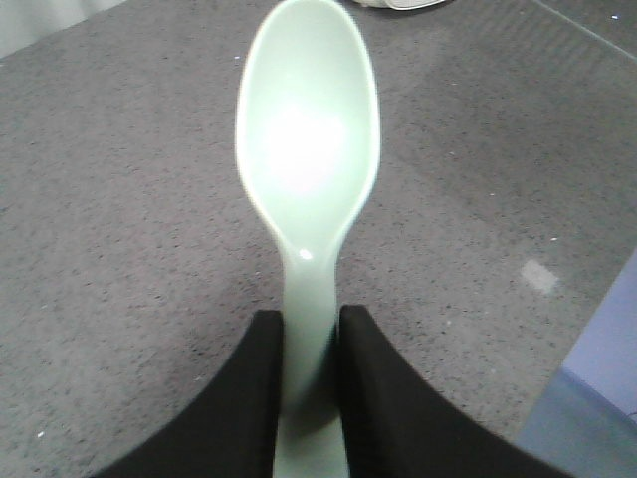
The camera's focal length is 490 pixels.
Question: Is it more than 7 inches from the camera to the speckled grey countertop @ <120, 250>?
Answer: yes

Question: Which is farther away in this picture, the mint-green spoon @ <310, 149> or point <193, 143>?
Answer: point <193, 143>

Question: At what distance from the camera does point <562, 21> appear?
Answer: ~27.8 inches

Question: Depth estimate for point <116, 185>, please.
Answer: ~18.7 inches

